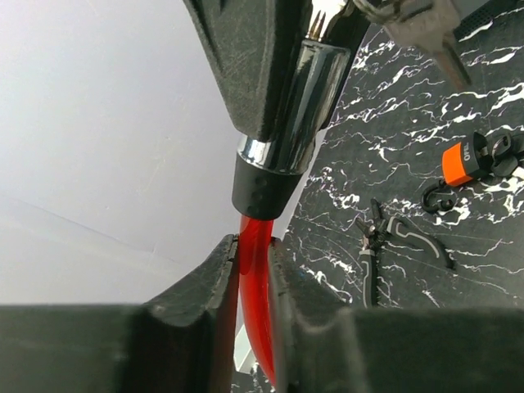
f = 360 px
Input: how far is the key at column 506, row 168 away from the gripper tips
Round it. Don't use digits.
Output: Thirty centimetres
